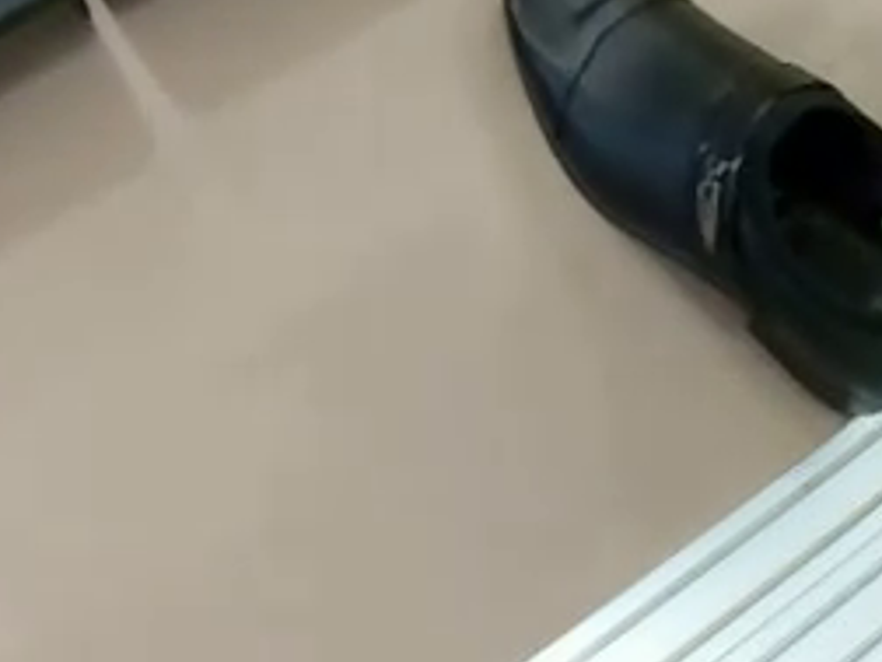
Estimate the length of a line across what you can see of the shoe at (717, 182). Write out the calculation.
True span ≈ 9.6 cm
Edges: (661, 249), (806, 78)
Span in pixels = √((806 - 661)² + (249 - 78)²) = 224 px
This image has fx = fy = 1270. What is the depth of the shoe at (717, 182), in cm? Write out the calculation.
Distance = focal length · true span / span in pixels = 1270 · 9.6 / 224 = 54.4 cm
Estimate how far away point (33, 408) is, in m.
0.505
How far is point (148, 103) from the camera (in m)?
0.548
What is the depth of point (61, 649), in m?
0.481
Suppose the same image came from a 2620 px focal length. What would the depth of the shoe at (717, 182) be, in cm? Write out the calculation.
Distance = focal length · true span / span in pixels = 2620 · 9.6 / 224 = 112.3 cm
